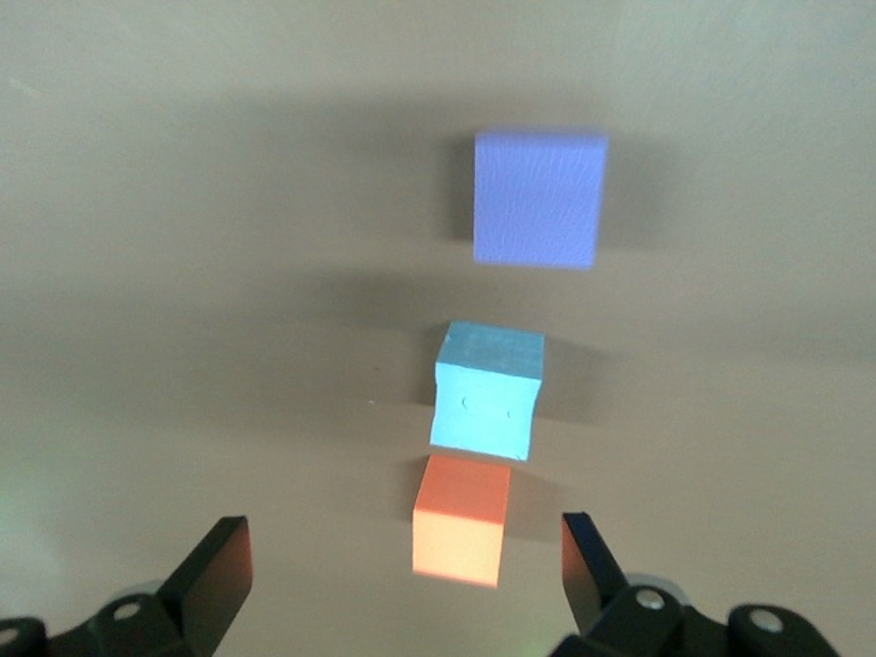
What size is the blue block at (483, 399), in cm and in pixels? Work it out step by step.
Physical size: about 8.2 cm
Endpoints: (475, 451), (496, 328)
Apparent size = sqrt((496 - 475)^2 + (451 - 328)^2) = 125 px
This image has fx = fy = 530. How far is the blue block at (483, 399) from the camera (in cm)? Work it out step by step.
Depth = focal length * physical size / apparent size = 530 * 8.2 / 125 = 34.8 cm
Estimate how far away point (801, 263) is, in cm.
30.4
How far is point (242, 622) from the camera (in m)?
0.59
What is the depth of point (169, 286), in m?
0.40
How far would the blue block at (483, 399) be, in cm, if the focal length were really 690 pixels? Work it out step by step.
Depth = focal length * physical size / apparent size = 690 * 8.2 / 125 = 45.3 cm
